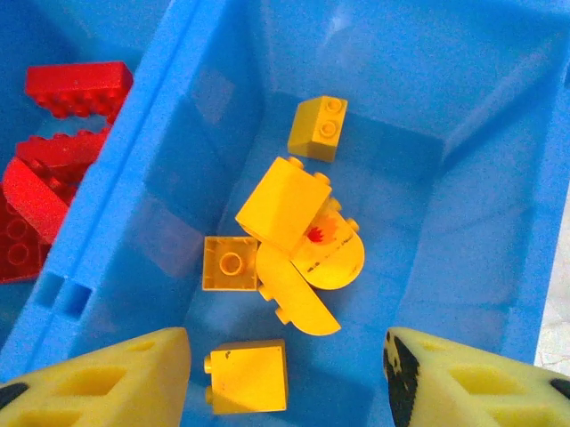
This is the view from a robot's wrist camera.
Operator: Depth reading at the blue bin at 463,178? Roughly is fine.
Robot: About 190 mm.
Operator: Is it the surface at 230,38 or the surface at 391,217 that's closer to the camera?
Robot: the surface at 230,38
Operator: depth check: the surface at 150,25 beyond the surface at 484,40? Yes or no?
Robot: yes
